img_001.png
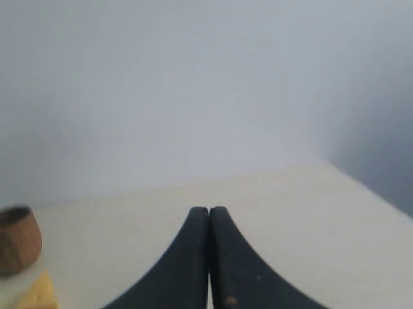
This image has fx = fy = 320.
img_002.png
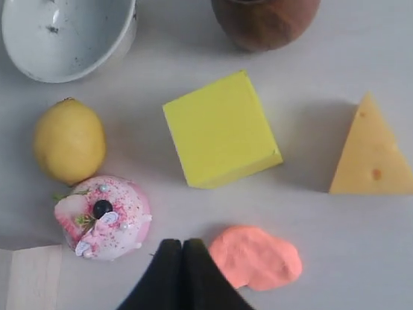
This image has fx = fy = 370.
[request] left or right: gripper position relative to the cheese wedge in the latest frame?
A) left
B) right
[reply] A) left
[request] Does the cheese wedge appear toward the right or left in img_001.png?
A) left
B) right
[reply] A) left
